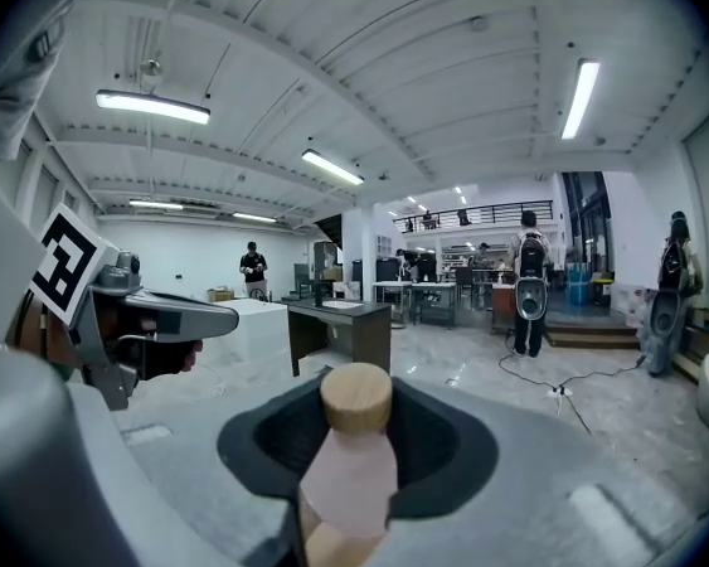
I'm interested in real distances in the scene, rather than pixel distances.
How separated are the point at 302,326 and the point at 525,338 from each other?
2600mm

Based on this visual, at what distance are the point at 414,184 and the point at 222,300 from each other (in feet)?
17.056

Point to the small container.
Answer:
(349, 476)

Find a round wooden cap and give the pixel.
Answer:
(358, 400)

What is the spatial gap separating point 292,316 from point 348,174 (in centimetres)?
230.6

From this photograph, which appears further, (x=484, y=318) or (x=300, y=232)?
(x=300, y=232)

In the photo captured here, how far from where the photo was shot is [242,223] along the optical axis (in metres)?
4.845

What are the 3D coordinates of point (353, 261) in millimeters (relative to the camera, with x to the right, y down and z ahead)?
(-32, -580, 4913)

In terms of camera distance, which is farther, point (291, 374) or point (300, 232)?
point (300, 232)

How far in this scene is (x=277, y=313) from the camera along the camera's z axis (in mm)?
2337

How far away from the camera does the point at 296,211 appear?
193.96 inches

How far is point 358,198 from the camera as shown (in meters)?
4.349

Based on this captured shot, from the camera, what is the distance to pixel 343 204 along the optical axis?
458.1 cm

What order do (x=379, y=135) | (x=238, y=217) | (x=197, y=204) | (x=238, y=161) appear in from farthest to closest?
(x=238, y=217) → (x=197, y=204) → (x=238, y=161) → (x=379, y=135)

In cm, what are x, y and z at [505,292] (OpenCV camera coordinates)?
(231.5, 15.3, 243.9)

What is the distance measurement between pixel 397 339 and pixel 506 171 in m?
3.430

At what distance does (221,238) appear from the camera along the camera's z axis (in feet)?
15.337

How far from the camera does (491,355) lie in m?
1.908

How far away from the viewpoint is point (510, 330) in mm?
2421
